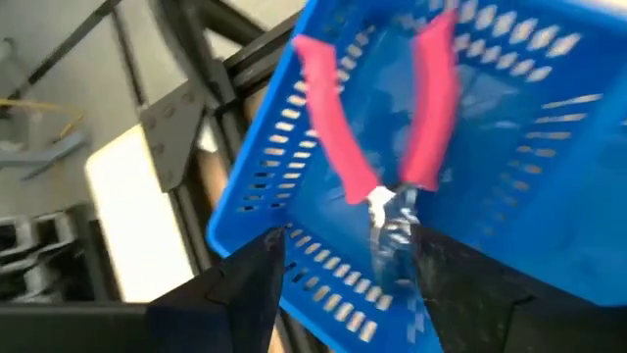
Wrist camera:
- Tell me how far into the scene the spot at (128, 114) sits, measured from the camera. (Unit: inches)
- Depth: 58.2 inches.
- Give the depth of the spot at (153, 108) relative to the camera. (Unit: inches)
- The spot at (153, 108) sits about 8.5 inches away.
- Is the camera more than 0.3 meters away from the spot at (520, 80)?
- Nope
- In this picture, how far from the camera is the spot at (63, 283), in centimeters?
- The depth is 143.6 centimeters.
